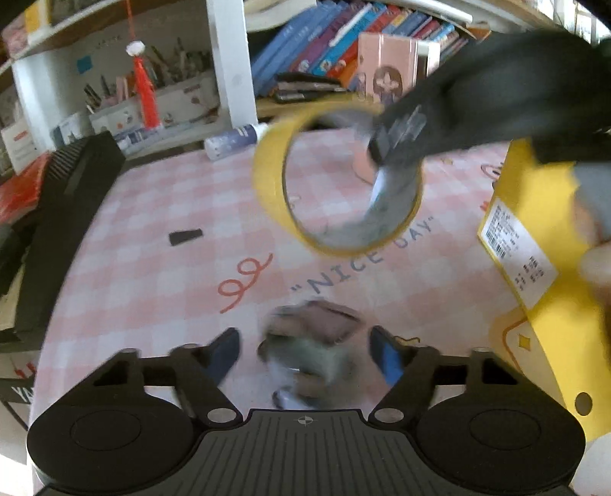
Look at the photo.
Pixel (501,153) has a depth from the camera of 38.7cm.
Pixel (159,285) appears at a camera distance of 21.3cm.
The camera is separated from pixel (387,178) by 15.2cm.
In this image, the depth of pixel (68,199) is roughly 25.4cm.
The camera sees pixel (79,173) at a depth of 28.2cm.
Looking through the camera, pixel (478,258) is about 22.0cm away.
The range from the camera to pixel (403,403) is 6.4cm.
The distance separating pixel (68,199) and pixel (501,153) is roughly 65.9cm.
